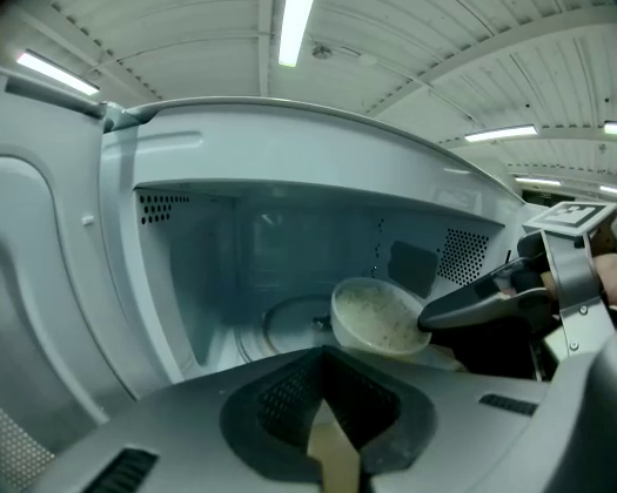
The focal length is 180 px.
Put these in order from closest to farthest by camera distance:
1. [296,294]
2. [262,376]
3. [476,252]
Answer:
[262,376] < [476,252] < [296,294]

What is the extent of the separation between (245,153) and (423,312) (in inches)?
6.95

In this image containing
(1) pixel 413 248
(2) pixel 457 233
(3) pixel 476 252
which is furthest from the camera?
(1) pixel 413 248

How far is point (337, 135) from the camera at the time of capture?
0.071m

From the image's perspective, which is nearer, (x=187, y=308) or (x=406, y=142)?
(x=406, y=142)

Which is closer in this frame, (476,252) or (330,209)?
(476,252)

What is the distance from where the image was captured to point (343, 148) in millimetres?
72

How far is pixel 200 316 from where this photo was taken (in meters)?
0.145

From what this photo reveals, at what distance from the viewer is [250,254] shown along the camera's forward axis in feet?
1.095

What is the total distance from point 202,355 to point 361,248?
33.9 centimetres

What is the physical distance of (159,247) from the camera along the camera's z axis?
0.082 metres

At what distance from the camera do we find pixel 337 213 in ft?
1.164

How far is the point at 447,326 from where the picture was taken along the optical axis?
10.8 cm

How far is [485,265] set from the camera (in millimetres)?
141

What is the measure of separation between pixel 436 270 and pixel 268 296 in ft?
0.907

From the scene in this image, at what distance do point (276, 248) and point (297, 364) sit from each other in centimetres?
27.7

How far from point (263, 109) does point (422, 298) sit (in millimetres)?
287

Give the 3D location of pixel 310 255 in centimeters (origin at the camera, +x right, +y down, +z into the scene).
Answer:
(0.5, 1.8, 36.0)

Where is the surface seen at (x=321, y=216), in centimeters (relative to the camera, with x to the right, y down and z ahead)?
(2.5, -6.0, 35.0)

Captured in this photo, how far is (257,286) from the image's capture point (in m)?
0.335

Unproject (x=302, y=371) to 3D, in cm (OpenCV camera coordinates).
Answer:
(-0.4, 6.2, 7.6)

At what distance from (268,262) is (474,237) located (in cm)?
32.9

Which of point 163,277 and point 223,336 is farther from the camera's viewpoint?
point 223,336
